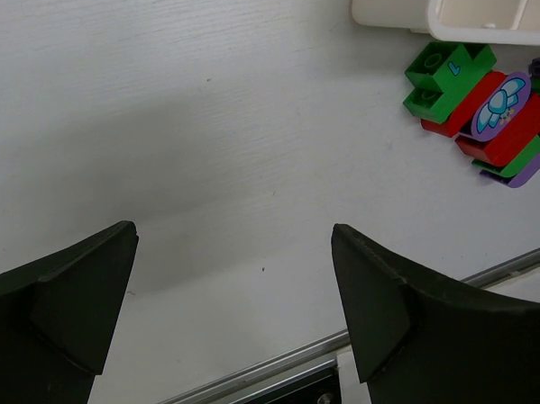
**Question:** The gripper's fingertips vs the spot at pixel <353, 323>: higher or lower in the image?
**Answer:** Higher

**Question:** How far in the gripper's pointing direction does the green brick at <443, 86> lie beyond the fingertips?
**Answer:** 15cm

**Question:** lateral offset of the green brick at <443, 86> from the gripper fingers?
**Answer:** Right: 15cm

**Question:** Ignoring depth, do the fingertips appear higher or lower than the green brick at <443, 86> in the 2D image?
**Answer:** Lower

